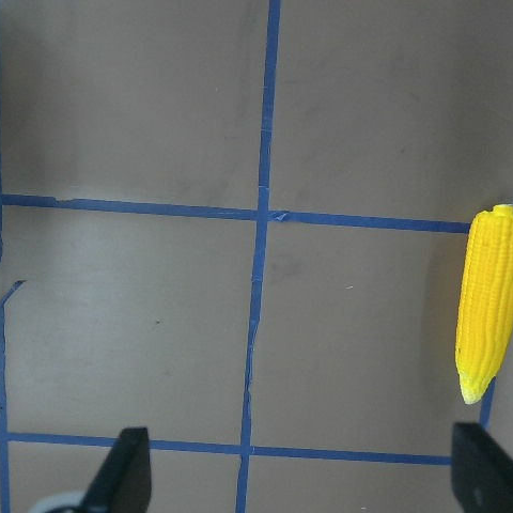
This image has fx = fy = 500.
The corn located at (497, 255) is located three hundred twenty-nine millimetres from the end effector's fingertips.
